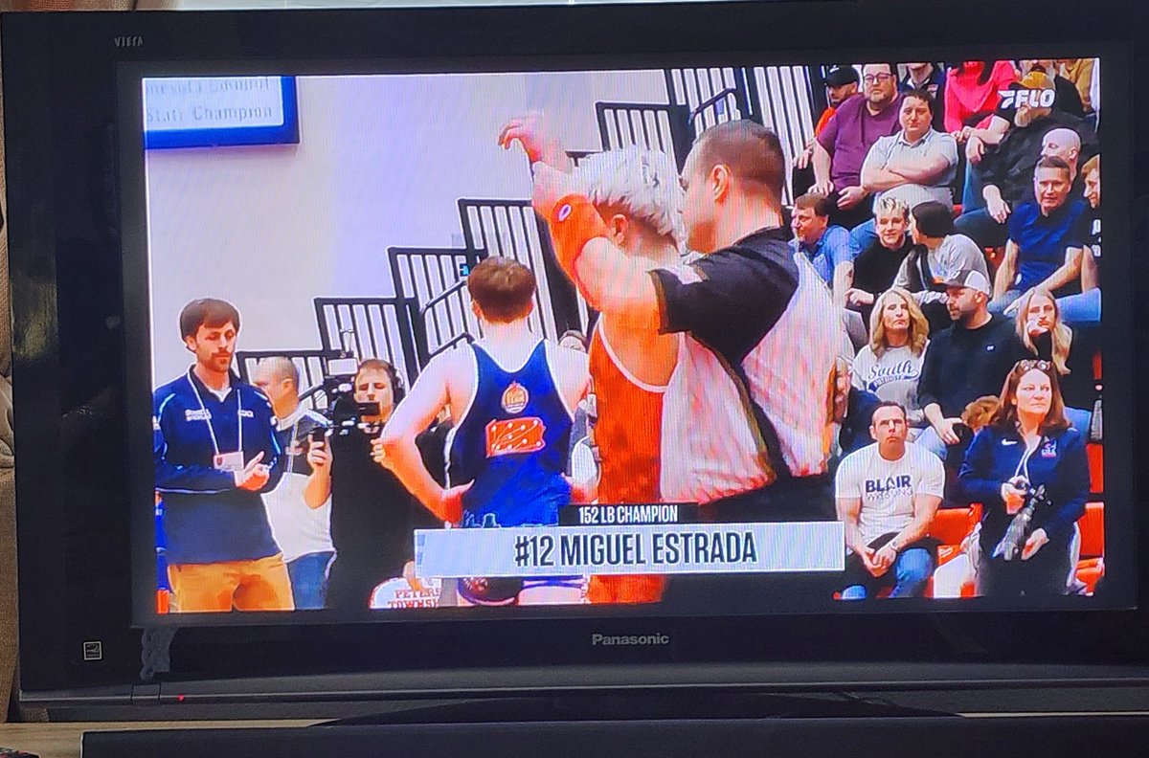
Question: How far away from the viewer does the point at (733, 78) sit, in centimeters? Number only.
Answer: 152.2

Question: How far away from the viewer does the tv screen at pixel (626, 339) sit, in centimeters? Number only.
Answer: 152.3

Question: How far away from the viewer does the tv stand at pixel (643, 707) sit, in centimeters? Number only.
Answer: 157.6

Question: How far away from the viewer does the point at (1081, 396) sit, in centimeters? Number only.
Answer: 153.1

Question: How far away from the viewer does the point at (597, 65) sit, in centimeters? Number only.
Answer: 152.0

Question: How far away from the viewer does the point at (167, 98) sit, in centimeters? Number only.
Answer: 151.7

